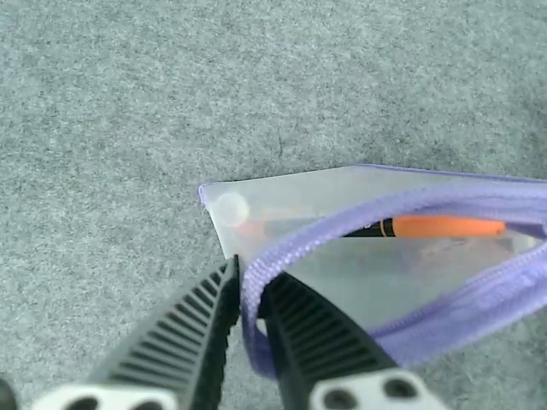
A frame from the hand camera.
depth of the spot at pixel (262, 72)
Maybe 12.7 inches.
Measure the straight-line distance from the spot at pixel (67, 226) to the spot at pixel (315, 351).
That's roughly 10.1 inches.
How far does the camera sit from the spot at pixel (464, 99)?
Close to 13.3 inches.
How far would I have to move to get from the spot at pixel (464, 99) to the spot at pixel (311, 202) in a straight line?
About 6.5 inches.
Estimate the distance between the camera and the spot at pixel (311, 202).
Around 12.1 inches.
